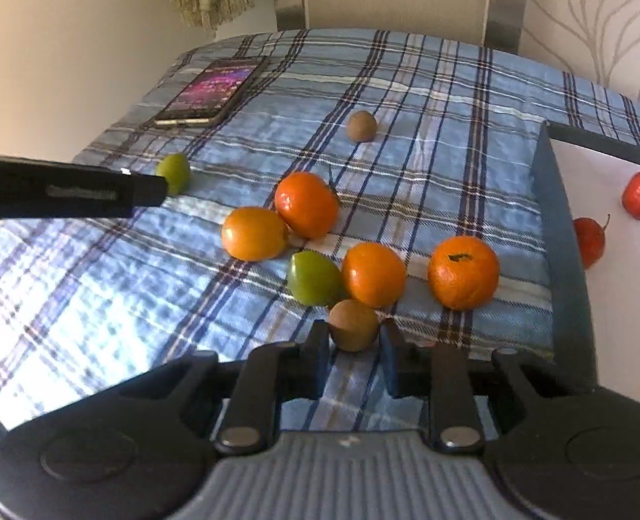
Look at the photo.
Input: Does the camera see point (x=274, y=3) from a shorter distance than point (x=223, y=195)?
A. Yes B. No
Output: B
Input: Does the camera see point (x=136, y=90) from a shorter distance than point (x=402, y=247)?
A. Yes B. No
Output: B
Input: Does the camera see point (x=369, y=72) from a shorter distance than point (x=80, y=146)?
A. Yes B. No
Output: A
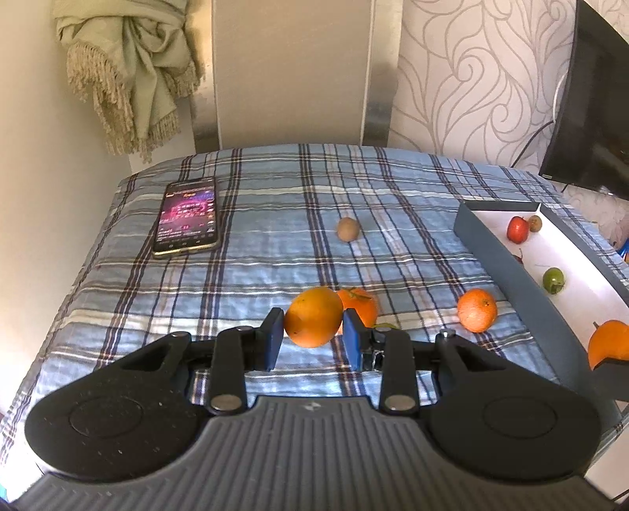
Input: Does the camera see point (x=504, y=376) from a shorter distance than point (x=444, y=74)?
A. No B. Yes
Output: B
Input: Does the camera see point (x=237, y=393) from a shorter distance than point (x=204, y=225)?
A. No B. Yes
Output: B
Input: Does the camera see point (x=488, y=111) from a shorter distance than point (x=354, y=172)?
A. Yes B. No
Output: B
